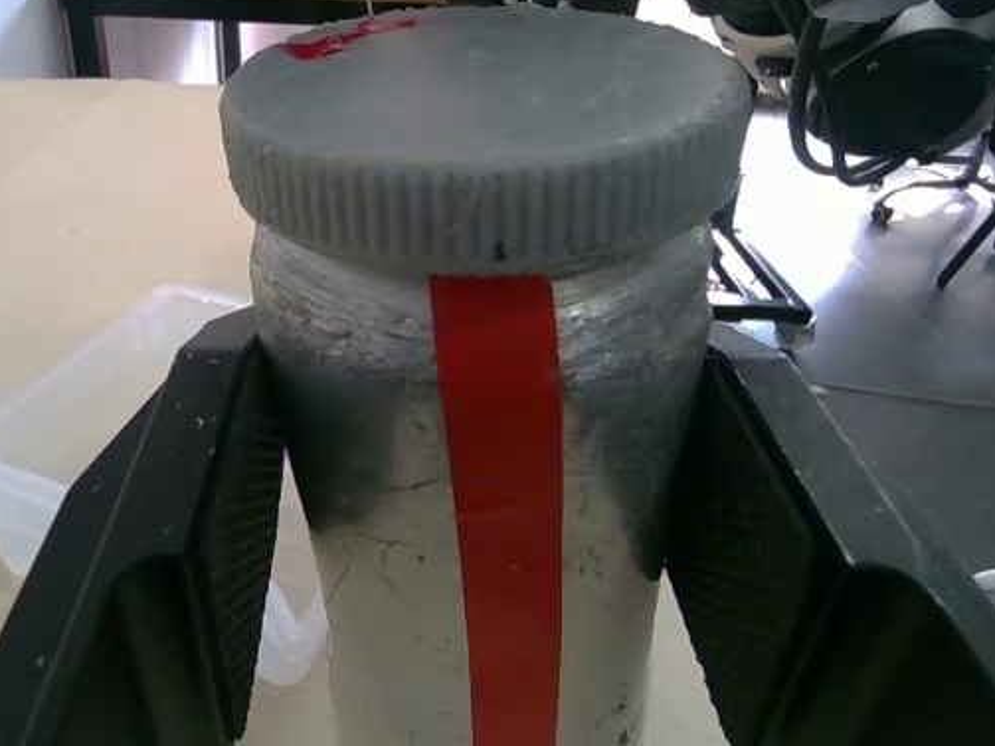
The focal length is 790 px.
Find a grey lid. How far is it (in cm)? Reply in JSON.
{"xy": [412, 183], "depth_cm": 5.8}
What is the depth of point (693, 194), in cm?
6.3
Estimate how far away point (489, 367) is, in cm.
6.3
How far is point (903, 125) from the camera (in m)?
0.31
